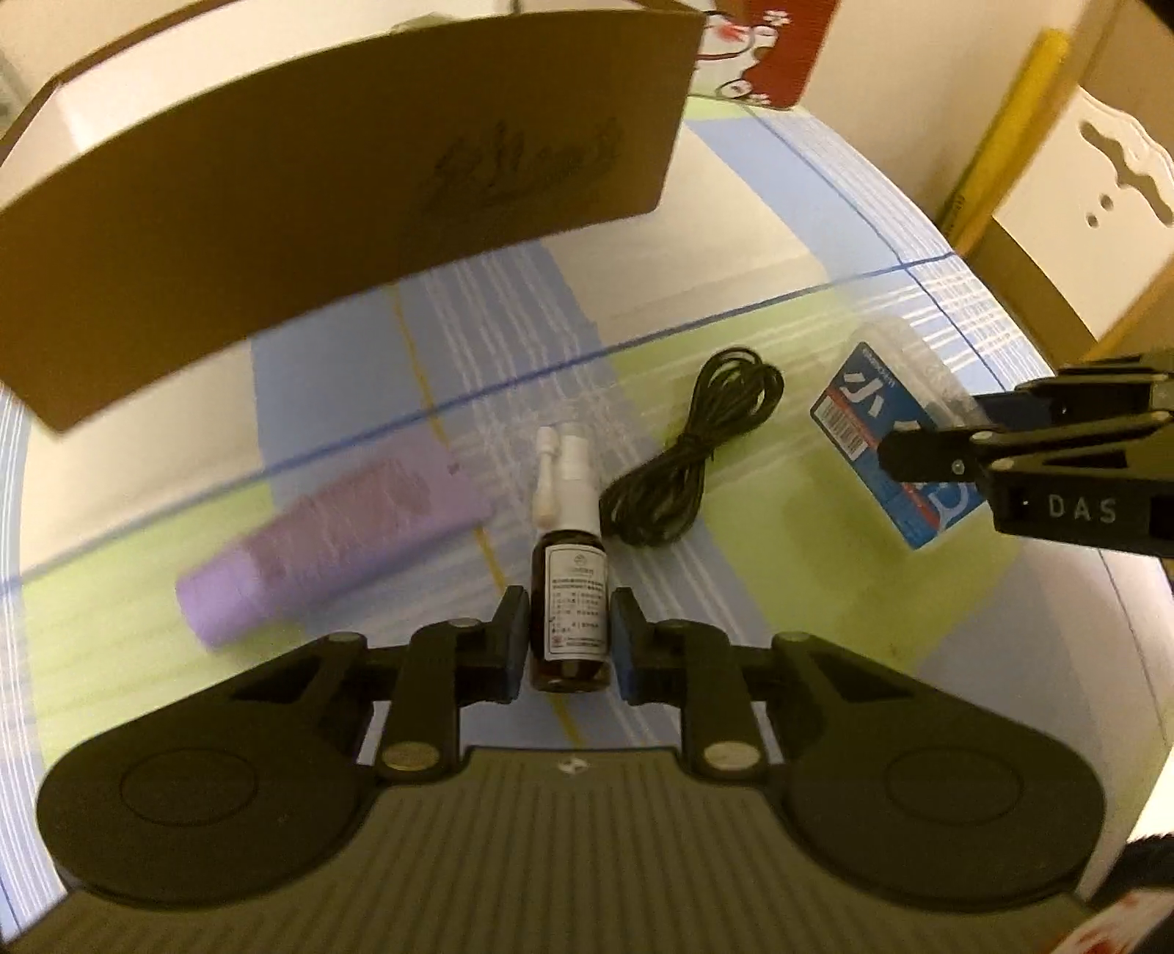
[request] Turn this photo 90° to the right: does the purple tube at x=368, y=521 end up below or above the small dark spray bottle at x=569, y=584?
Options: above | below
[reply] above
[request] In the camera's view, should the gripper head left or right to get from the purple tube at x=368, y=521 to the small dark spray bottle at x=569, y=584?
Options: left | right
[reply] right
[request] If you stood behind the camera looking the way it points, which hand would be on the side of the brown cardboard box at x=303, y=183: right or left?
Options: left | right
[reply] left
